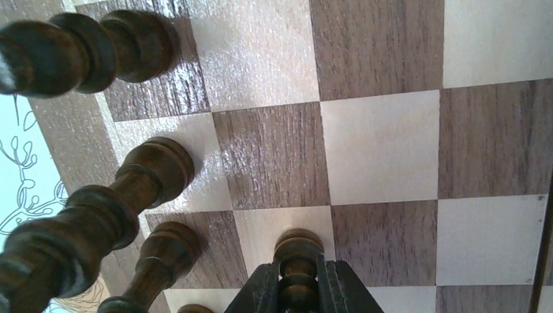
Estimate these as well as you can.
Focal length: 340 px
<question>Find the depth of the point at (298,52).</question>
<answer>Looks like 8.3 centimetres.</answer>
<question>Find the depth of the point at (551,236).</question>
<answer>Looks like 8.9 centimetres.</answer>
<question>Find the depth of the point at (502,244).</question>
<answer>Looks like 9.2 centimetres.</answer>
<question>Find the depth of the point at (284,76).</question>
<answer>Looks like 8.6 centimetres.</answer>
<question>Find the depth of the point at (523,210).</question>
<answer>Looks like 8.8 centimetres.</answer>
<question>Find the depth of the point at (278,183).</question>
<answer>Looks like 9.8 centimetres.</answer>
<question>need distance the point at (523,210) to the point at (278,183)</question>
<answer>Around 6.8 centimetres.</answer>
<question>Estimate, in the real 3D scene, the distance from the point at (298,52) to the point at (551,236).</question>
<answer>It's about 8.6 centimetres.</answer>
